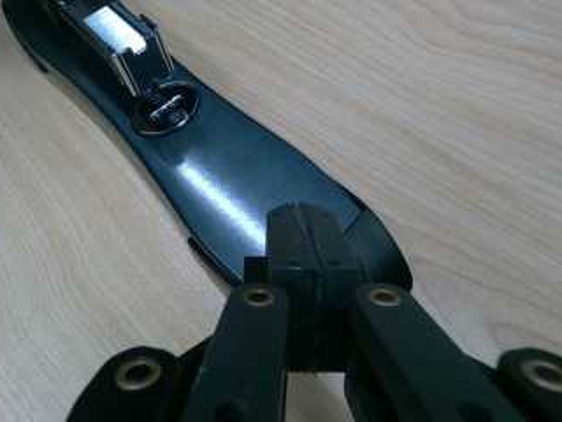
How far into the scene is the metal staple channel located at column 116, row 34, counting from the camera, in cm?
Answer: 12.7cm
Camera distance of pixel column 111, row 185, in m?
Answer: 0.150m
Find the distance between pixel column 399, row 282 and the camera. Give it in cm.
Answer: 10.1cm
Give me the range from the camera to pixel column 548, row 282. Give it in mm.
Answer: 120mm
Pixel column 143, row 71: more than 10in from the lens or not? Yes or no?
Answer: No
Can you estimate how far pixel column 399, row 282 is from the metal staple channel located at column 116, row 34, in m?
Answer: 0.120m
